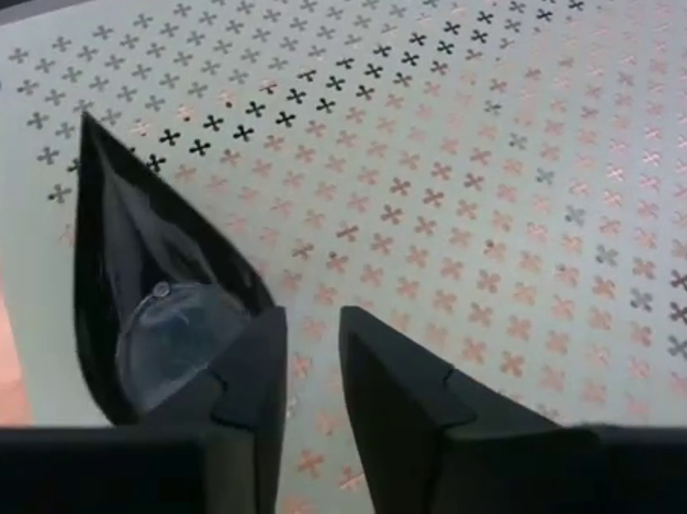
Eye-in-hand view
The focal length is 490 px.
Relative to the jaws, the side-to-side position of the glossy black teardrop-shaped mini plate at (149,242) is 4.8 cm left.
In the pointing direction, the distance still to close between the jaws and the glossy black teardrop-shaped mini plate is 4.6 cm.
The up/down move of the end effector in its own frame that lines it up with the glossy black teardrop-shaped mini plate is 0.5 cm up.
